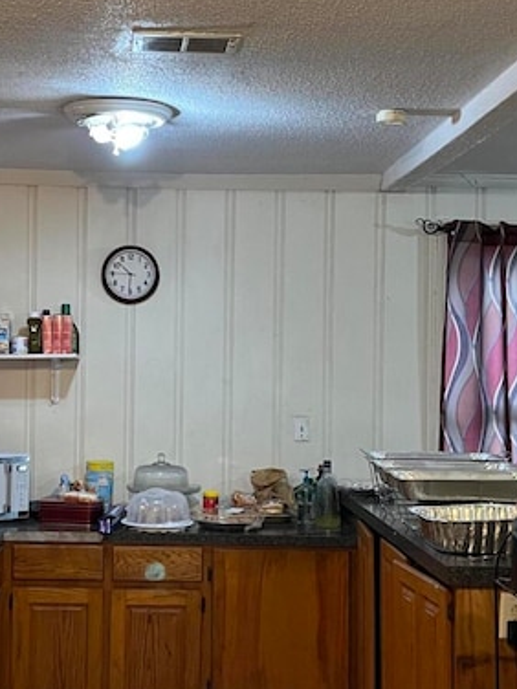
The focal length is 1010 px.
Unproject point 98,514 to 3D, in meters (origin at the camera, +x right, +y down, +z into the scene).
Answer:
(-0.68, 0.71, 4.17)

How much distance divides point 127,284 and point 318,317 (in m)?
0.88

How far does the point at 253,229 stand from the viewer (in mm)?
4592

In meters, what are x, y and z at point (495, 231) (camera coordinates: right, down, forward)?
(1.03, -0.49, 4.57)

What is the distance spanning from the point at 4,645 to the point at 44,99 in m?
2.10

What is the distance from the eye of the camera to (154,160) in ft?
13.8

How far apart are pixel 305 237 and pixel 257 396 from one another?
0.75m

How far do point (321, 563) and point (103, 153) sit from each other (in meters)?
1.87

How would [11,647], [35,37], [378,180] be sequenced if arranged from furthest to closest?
[378,180] → [11,647] → [35,37]

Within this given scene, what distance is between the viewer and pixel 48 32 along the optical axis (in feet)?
8.42

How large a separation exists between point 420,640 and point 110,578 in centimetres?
138

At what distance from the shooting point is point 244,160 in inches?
165

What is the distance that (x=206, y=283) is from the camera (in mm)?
4571

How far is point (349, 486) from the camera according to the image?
14.4 ft

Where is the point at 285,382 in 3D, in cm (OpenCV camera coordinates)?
(11, 17, 460)

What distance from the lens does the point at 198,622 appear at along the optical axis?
157 inches

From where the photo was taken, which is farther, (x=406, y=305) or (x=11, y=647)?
(x=406, y=305)

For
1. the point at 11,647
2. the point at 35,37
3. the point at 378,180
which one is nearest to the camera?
the point at 35,37

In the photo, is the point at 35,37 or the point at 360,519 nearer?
the point at 35,37

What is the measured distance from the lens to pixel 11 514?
4.14 meters

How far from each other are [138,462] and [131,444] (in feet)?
0.30

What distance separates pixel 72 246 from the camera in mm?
4487

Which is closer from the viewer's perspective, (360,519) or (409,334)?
(360,519)
